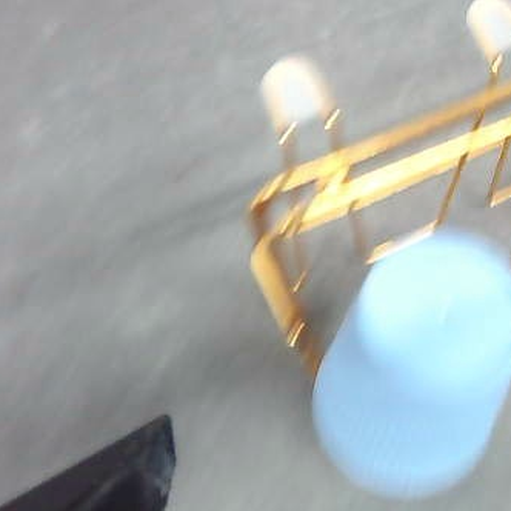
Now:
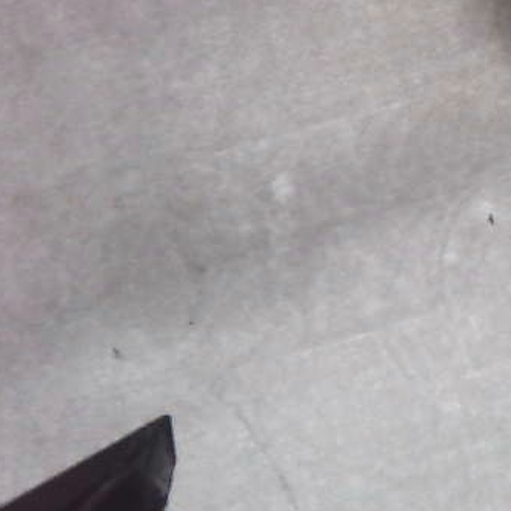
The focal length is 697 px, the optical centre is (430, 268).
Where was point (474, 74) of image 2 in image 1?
[303, 484]
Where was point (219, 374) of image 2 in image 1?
out of view
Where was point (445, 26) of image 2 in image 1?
[275, 450]
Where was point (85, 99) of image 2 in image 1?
out of view
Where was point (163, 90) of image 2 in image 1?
out of view
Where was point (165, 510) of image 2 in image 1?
on the gripper
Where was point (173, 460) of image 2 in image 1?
on the gripper
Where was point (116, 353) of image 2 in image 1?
out of view
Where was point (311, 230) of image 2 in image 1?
out of view
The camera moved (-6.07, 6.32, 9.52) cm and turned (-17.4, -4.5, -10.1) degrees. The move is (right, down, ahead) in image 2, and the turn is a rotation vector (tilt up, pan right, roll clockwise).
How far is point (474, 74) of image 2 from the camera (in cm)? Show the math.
Match in image 1: (303, 484)
Lens distortion: small
With the camera's turn undone = (303, 484) rotated by (17.4, 4.5, 10.1) degrees = (347, 246)
Disparity in y = 246 - 74 = 172 px
Pixels from centre = 246 - 268 = -22 px
Depth = (focal length * move down - pixels from centre * move ahead) / disparity = (697 * 6.32 - (-22) * 9.52) / 172 = (4405.04 - (-209.44)) / 172 = 4614.48 / 172 = 26.8 cm
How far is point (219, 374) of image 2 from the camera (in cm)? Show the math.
Match in image 1: out of view, so can't triangulate
Depth by eye ≈ 26.2 cm
